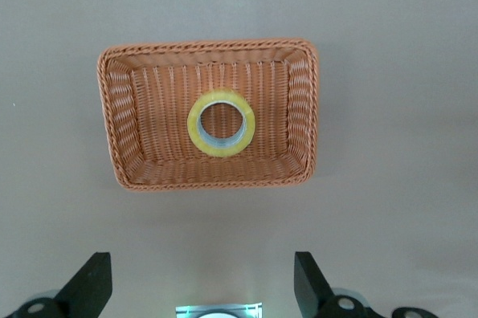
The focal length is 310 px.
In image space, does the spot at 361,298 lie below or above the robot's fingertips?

below

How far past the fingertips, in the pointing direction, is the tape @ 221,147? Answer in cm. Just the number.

36.7

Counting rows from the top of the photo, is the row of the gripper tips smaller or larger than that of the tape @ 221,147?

larger

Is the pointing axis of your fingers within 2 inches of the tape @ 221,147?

yes

